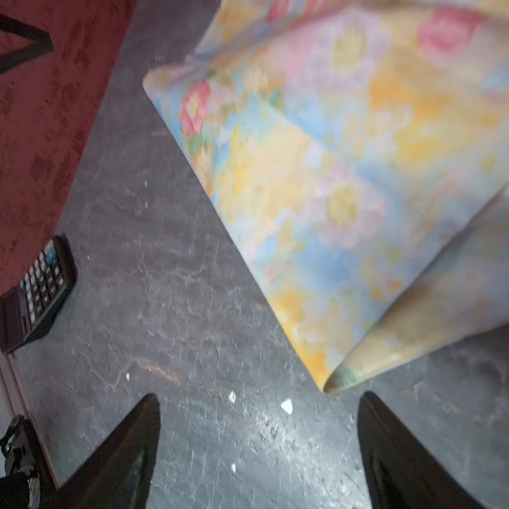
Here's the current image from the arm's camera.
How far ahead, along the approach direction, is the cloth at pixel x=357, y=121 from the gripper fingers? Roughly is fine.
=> 0.12 m
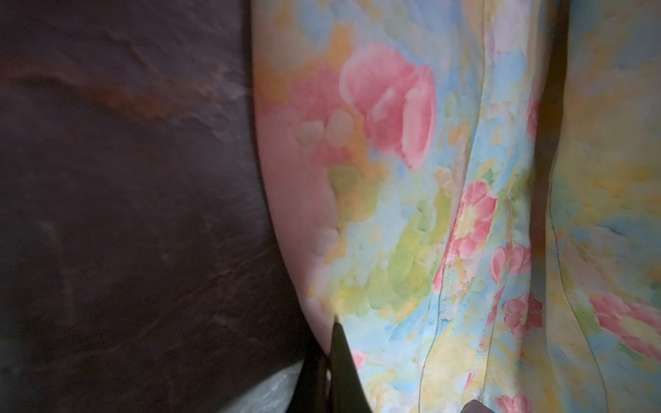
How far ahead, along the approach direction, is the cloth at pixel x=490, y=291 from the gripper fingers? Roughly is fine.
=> 0.07 m
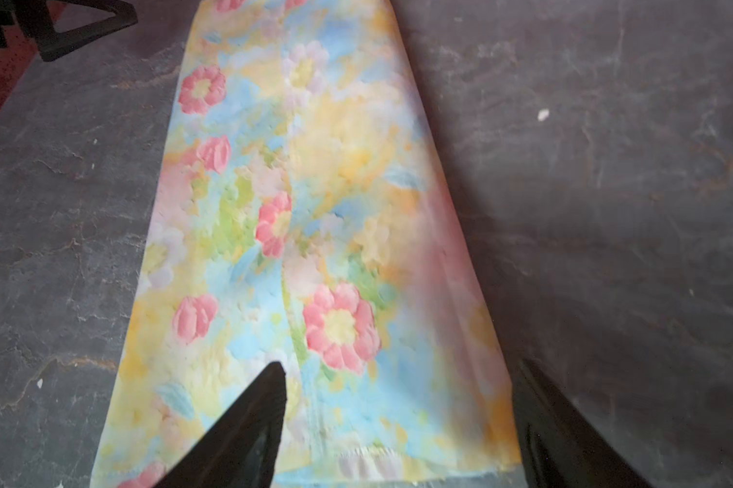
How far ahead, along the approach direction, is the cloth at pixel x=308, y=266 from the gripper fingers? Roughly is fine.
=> 0.08 m
